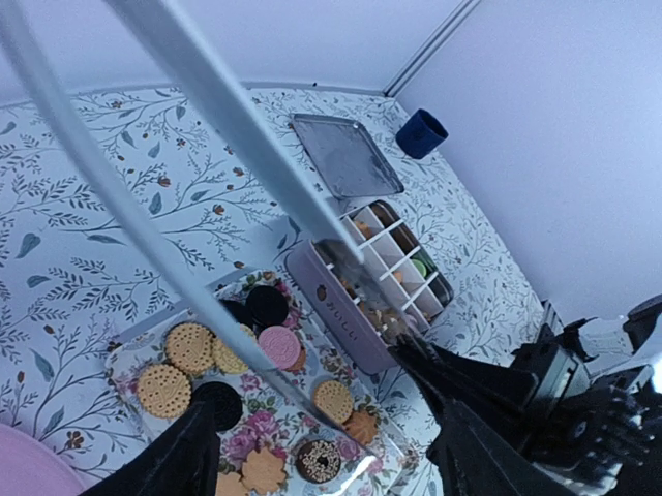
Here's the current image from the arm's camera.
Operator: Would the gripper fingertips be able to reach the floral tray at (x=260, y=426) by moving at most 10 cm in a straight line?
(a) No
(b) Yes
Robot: a
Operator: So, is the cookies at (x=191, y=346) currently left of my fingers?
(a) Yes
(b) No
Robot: a
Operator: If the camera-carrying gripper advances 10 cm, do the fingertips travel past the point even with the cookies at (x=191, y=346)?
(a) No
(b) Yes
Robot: a
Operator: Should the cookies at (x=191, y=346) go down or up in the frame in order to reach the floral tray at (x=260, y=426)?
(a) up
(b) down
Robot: b
